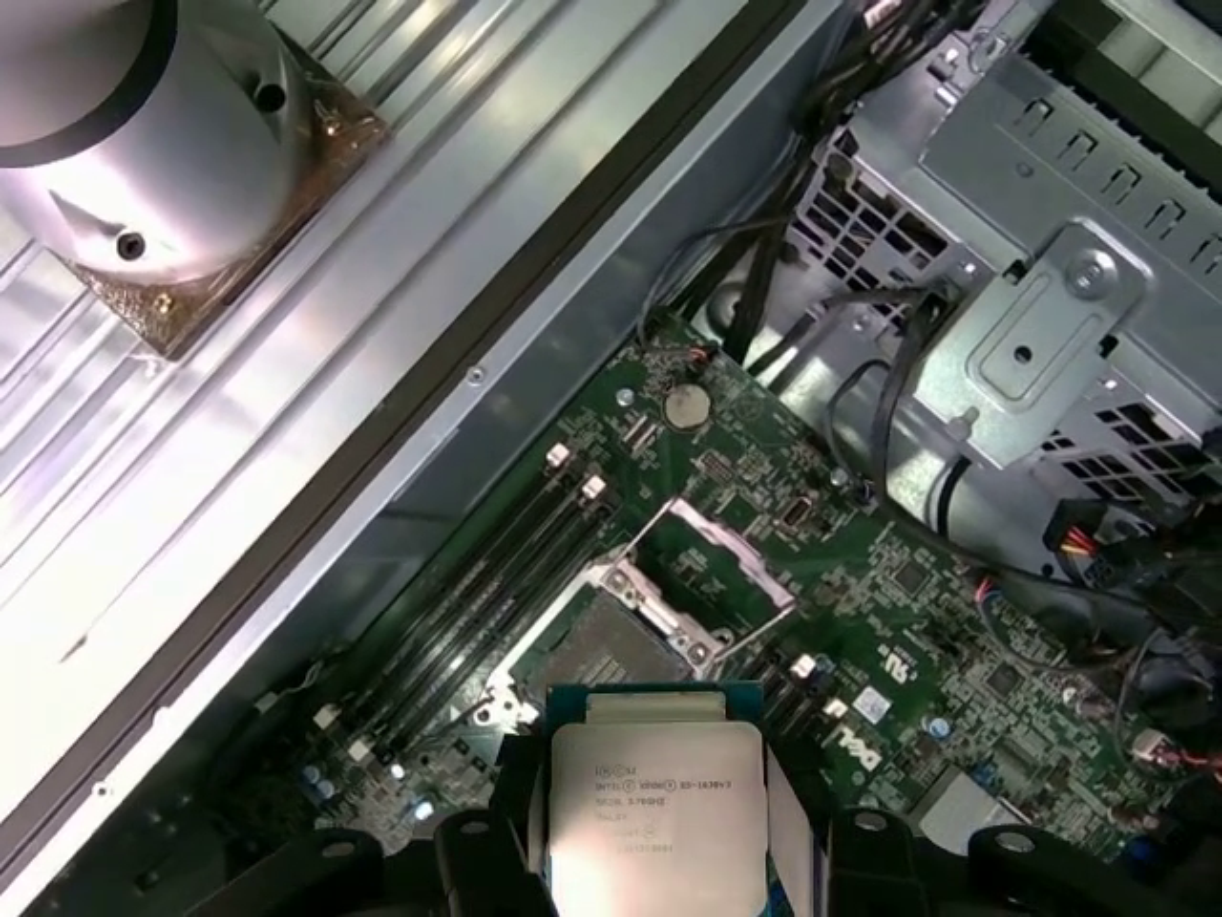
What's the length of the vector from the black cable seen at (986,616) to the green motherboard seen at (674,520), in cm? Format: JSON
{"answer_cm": 13.5}

